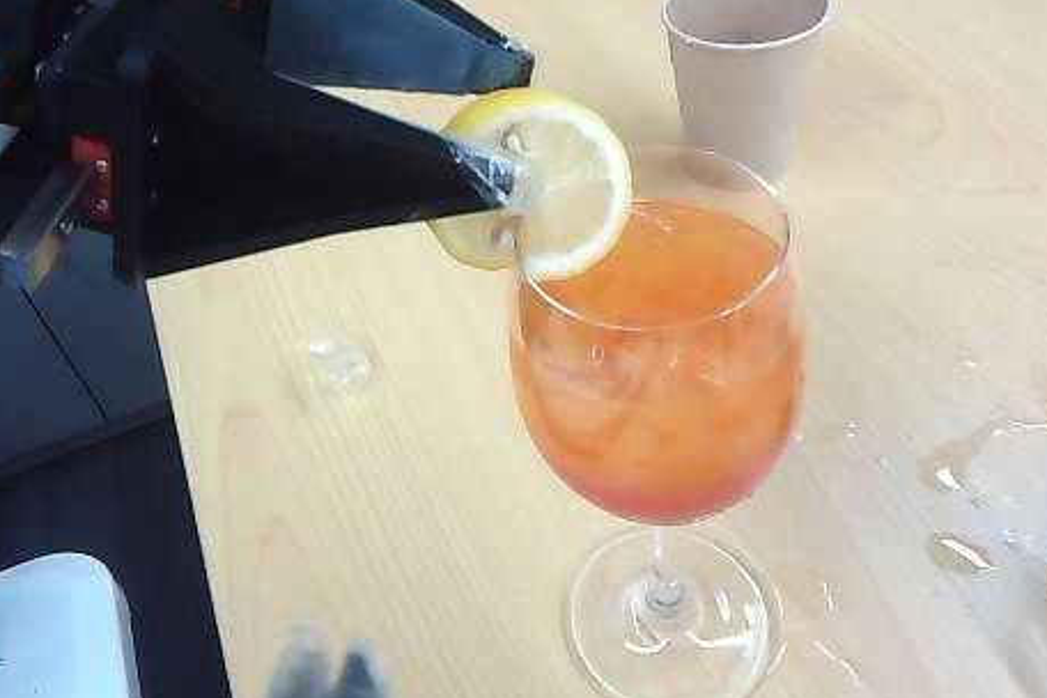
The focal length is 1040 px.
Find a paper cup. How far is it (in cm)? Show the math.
Location: (745, 24)
Endpoints: (672, 43), (807, 79)
Size in pixels = sqrt((807 - 672)^2 + (79 - 43)^2) = 140 px
Physical size: about 6.6 cm
Distance from the camera = focal length * physical size / size in pixels = 1040 * 6.6 / 140 = 49.0 cm
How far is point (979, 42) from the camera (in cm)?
58.9
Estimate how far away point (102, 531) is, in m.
1.324
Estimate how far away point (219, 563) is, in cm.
43.7
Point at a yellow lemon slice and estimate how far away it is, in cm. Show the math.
Location: (570, 200)
Endpoints: (523, 255), (551, 92)
Size in pixels = sqrt((551 - 523)^2 + (255 - 92)^2) = 165 px
Physical size: about 4.0 cm
Distance from the camera = focal length * physical size / size in pixels = 1040 * 4.0 / 165 = 25.2 cm
